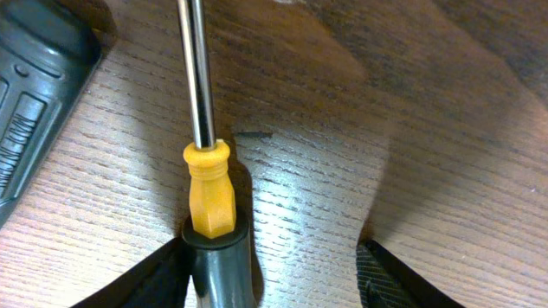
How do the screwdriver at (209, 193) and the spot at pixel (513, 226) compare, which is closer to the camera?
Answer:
The screwdriver at (209, 193).
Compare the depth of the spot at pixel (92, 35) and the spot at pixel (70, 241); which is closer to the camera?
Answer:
The spot at pixel (92, 35).
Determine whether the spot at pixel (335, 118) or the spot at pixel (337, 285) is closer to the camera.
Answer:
The spot at pixel (335, 118).
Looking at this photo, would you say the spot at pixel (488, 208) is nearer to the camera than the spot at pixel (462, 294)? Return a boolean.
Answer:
True
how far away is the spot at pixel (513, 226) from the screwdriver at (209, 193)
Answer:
9.7 cm.
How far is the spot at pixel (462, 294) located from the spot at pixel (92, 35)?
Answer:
14.7 cm.
